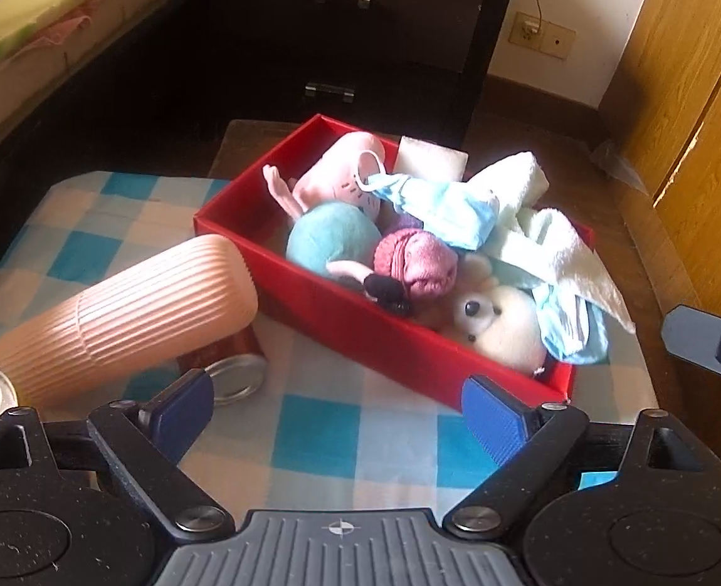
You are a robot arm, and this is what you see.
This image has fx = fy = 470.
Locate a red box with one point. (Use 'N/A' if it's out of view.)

(342,313)

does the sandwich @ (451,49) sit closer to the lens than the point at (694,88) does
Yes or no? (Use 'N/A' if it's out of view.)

N/A

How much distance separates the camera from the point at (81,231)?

37.0 cm

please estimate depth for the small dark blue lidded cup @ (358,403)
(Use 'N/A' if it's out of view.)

N/A

